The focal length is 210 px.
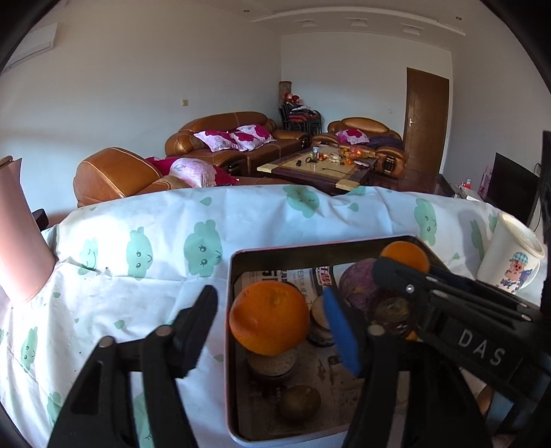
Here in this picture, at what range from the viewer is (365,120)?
310.3 centimetres

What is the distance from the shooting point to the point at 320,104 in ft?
11.70

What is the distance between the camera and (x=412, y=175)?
10.120ft

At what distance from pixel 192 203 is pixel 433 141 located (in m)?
4.51

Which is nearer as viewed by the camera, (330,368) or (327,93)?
(330,368)

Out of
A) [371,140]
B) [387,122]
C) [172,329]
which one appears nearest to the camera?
[172,329]

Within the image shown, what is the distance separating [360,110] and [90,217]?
4357mm

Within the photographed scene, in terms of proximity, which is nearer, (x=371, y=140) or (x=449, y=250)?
(x=449, y=250)

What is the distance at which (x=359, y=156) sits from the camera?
1812 mm

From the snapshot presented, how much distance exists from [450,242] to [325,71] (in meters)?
4.47

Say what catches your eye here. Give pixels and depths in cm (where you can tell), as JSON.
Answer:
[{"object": "orange", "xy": [269, 317], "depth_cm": 10.3}, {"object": "dark metal tray", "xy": [330, 396], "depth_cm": 11.3}, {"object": "white cloth", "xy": [144, 241], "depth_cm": 22.6}, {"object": "white mug", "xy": [509, 255]}]

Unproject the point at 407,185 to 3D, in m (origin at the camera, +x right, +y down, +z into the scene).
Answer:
(2.118, -0.761, 2.658)

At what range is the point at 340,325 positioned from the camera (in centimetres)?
8.4

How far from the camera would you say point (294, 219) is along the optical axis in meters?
0.23

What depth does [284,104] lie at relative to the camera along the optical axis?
3.48 metres

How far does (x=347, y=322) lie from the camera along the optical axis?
0.08 m

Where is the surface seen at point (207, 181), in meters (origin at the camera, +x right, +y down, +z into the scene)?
(-0.377, -0.332, 1.216)

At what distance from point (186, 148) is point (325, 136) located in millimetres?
2208
